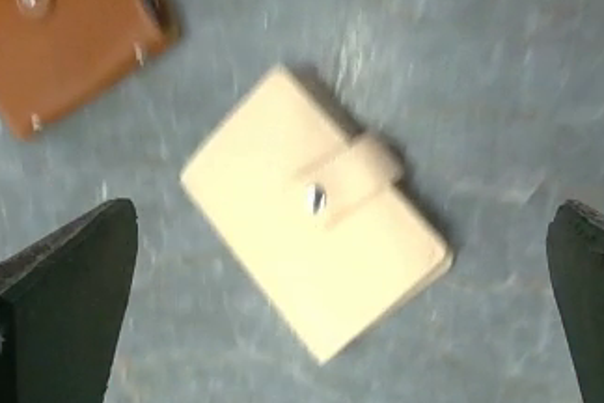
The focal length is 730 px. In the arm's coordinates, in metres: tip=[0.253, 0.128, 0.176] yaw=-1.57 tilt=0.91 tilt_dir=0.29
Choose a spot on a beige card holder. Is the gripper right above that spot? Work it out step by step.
Beige card holder: at (301, 196)
Spot straight below the gripper: (475, 162)
Gap right in the picture ≈ -0.070 m
Gap up in the picture ≈ -0.014 m
Picture right, in the arm's axes = (cos(yaw), sin(yaw)) = (cos(-1.57), sin(-1.57)) = (0.001, -1.000)
Picture up, in the arm's axes = (-sin(yaw), cos(yaw)) = (1.000, 0.001)
Move = gap right × picture right + gap up × picture up = -0.070 × (0.001, -1.000) + (-0.014) × (1.000, 0.001) = (-0.014, 0.070) m
New position = tip + move = (0.253, 0.128) + (-0.014, 0.070) = (0.239, 0.198) m
Length of the move = √((-0.014)² + 0.070²) = 0.071 m
Lined up (within 0.02 m)? 0.071 ≥ 0.02, so no
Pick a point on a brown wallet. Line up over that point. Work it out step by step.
Brown wallet: at (73, 13)
Spot straight below the gripper: (475, 162)
Gap right in the picture ≈ -0.182 m
Gap up in the picture ≈ 0.067 m
Picture right, in the arm's axes = (cos(yaw), sin(yaw)) = (cos(-1.57), sin(-1.57)) = (0.001, -1.000)
Picture up, in the arm's axes = (-sin(yaw), cos(yaw)) = (1.000, 0.001)
Move = gap right × picture right + gap up × picture up = -0.182 × (0.001, -1.000) + 0.067 × (1.000, 0.001) = (0.067, 0.182) m
New position = tip + move = (0.253, 0.128) + (0.067, 0.182) = (0.320, 0.310) m
Length of the move = √(0.067² + 0.182²) = 0.194 m
Lined up to begin with (within 0.02 m)? 0.194 ≥ 0.02, so no
